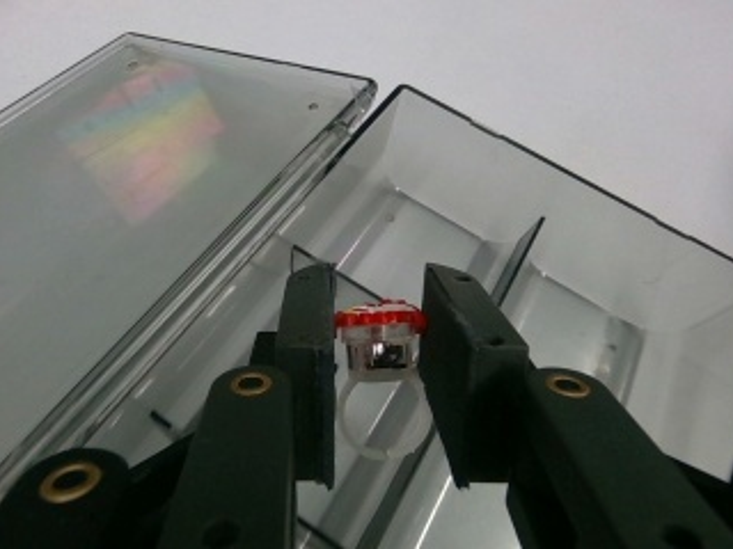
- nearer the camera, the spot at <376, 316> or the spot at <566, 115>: the spot at <376, 316>
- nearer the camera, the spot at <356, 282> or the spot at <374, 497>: the spot at <374, 497>
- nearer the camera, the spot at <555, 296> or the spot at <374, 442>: the spot at <374, 442>
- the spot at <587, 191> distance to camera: 15.4 cm
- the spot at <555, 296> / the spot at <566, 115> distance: 10.3 cm
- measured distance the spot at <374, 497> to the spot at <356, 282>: 6.9 cm
